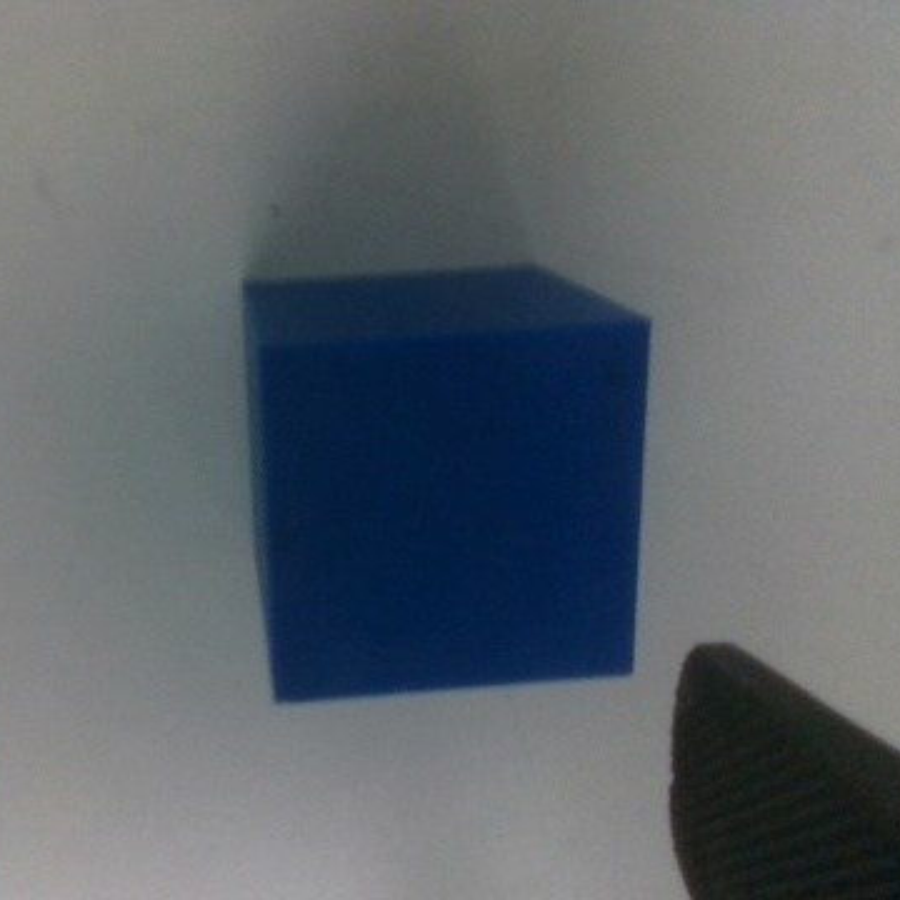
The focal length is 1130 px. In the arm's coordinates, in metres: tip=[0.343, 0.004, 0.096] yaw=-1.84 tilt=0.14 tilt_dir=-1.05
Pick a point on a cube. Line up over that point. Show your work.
Cube: pixel (448, 383)
Spot straight below the gripper: (301, 598)
Error right in the picture ≈ 0.019 m
Error up in the picture ≈ 0.029 m
Picture right, in the arm's axes = (cos(yaw), sin(yaw)) = (cos(-1.84), sin(-1.84)) = (-0.266, -0.964)
Picture up, in the arm's axes = (-sin(yaw), cos(yaw)) = (0.964, -0.266)
Move = error right × picture right + error up × picture up = 0.019 × (-0.266, -0.964) + 0.029 × (0.964, -0.266) = (0.023, -0.026) m
New position = tip + move = (0.343, 0.004) + (0.023, -0.026) = (0.366, -0.022) m
Distance to move = √(0.023² + (-0.026)²) = 0.035 m
Lined up before moving (within 0.02 m)? 0.035 ≥ 0.02, so no
